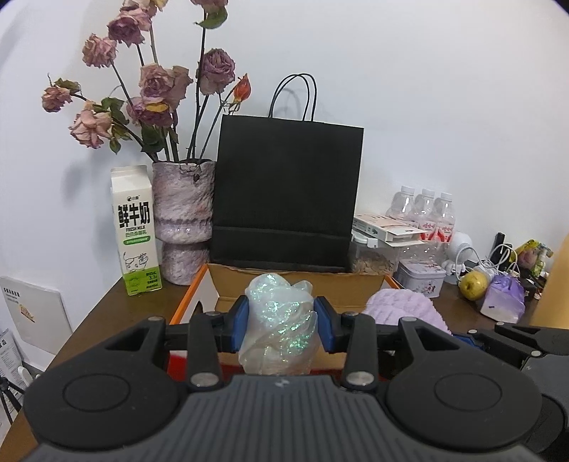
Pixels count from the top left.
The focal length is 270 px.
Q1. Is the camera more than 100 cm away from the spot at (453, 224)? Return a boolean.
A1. False

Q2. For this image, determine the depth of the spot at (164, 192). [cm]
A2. Approximately 42.6 cm.

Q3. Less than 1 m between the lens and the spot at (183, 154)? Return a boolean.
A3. True

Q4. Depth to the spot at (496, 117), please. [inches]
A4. Approximately 20.6 in.

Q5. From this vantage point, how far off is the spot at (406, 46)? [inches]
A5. Its depth is about 18.3 in.

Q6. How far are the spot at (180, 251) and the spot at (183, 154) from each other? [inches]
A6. About 8.2 in apart.

